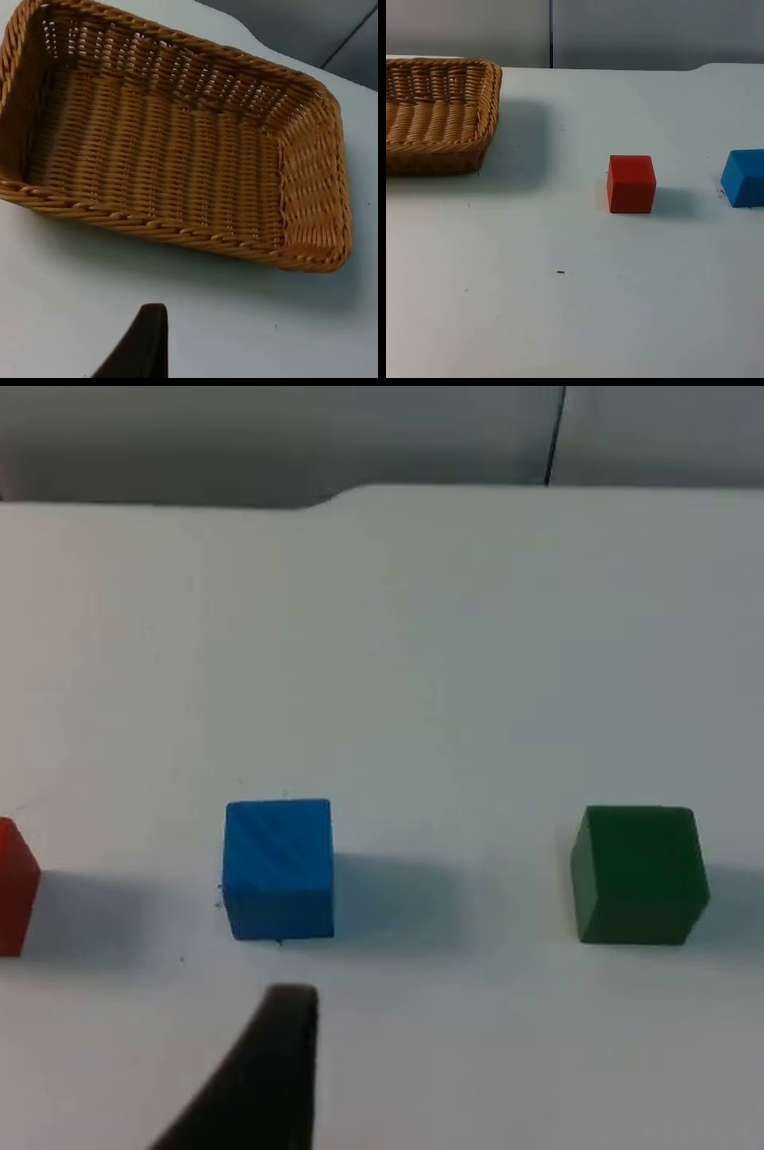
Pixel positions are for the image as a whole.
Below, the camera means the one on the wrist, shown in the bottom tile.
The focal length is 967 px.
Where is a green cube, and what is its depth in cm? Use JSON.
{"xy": [639, 875], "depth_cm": 43.6}
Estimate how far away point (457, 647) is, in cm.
59.1
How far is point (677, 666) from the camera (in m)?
0.578
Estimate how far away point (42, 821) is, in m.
0.520
